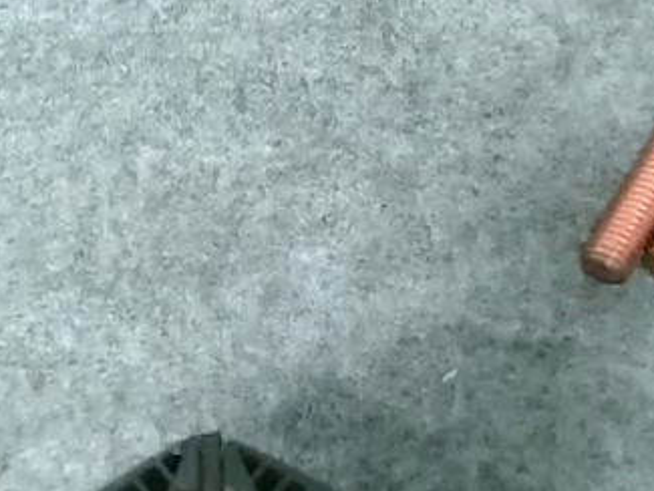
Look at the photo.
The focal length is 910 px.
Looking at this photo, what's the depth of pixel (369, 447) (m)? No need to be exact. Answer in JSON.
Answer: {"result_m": 0.16}
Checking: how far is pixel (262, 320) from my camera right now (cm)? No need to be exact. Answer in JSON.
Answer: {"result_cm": 17}
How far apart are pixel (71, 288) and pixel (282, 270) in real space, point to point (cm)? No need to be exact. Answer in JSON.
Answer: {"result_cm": 4}
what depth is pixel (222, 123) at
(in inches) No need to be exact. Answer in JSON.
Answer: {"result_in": 7}
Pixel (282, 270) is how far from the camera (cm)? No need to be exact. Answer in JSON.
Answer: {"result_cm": 18}
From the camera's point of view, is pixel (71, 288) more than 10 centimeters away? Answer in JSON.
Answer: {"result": true}
